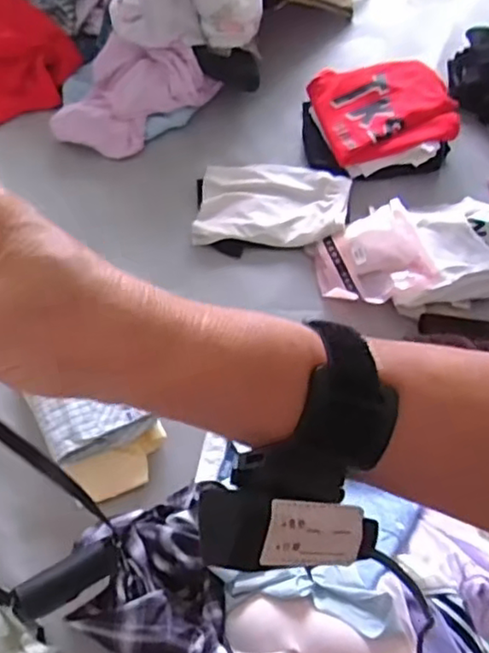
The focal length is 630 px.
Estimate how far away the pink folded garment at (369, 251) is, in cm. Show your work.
Opposite edges: (320, 291), (421, 240)
Real span ≈ 18.3 cm
Span in the image = √((421 − 320)² + (291 − 240)²) = 113 px
Distance = focal length × real span / span in the image = 630 × 18.3 / 113 = 102.0 cm
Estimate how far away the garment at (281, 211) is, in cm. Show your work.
Opposite edges: (199, 205), (347, 209)
Real span ≈ 25.5 cm
Span in the image = √((347 − 199)² + (209 − 205)²) = 148 px
Distance = focal length × real span / span in the image = 630 × 25.5 / 148 = 108.5 cm
